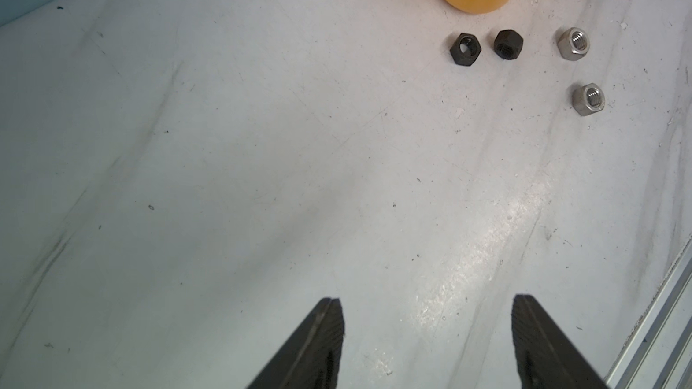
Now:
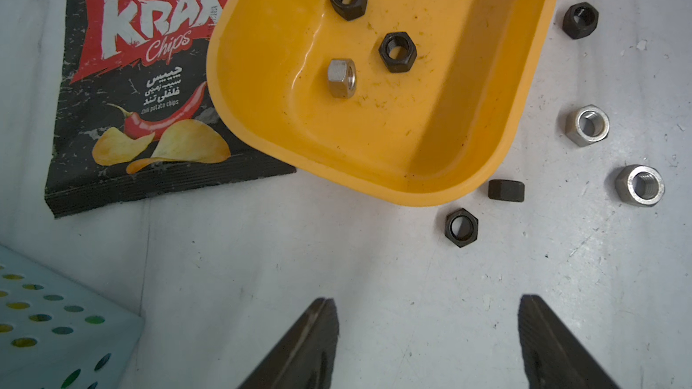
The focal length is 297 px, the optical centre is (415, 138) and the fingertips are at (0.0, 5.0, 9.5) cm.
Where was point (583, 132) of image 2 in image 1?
[572, 42]
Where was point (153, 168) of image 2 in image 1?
out of view
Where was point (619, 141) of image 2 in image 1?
[587, 70]
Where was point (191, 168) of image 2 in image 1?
out of view
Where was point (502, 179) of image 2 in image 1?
[513, 30]
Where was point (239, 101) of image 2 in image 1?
out of view
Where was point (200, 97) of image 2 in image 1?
out of view
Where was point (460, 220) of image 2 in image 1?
[465, 48]
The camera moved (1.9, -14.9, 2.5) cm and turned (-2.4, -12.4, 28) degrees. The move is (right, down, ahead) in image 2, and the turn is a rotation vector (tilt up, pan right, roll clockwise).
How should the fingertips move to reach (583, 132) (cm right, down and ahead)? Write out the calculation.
In image 1: (572, 42)
Lens distortion: small
With the camera's turn undone = (572, 42) rotated by (2.4, 12.4, -28) degrees = (586, -75)
Parallax in y = -75 - 132 = -207 px
Pixels from centre = -75 - 138 = -213 px
Depth = (focal length * move down - pixels from centre * move ahead) / parallax = (297 * (-14.9) - (-213) * 2.5) / (-207) = (-4425.3 - (-532.5)) / (-207) = -3892.8 / (-207) = 18.8 cm
Right of the camera = (x - centre x) * depth / focal length = (583 - 415) * 18.8 / 297 = 10.6 cm
Down from the camera = (y - centre y) * depth / focal length = (132 - 138) * 18.8 / 297 = -0.4 cm
Offset = (right, down, depth) - fingertips = (10.6, -0.4, 18.8) - (0.0, 5.0, 9.5) = (10.6, -5.4, 9.3) cm
Would the fingertips close on that exact spot? no
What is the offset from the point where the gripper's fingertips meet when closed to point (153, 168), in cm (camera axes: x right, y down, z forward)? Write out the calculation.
In image 1: out of view, so can't triangulate
Estimated depth ≈ 19.4 cm
Right of the camera ≈ -17.2 cm
Down from the camera ≈ 1.8 cm
Offset = (right, down, depth) - fingertips = (-17.2, 1.8, 19.4) - (0.0, 5.0, 9.5) = (-17.2, -3.2, 9.9) cm
Would the fingertips close on that exact spot? no
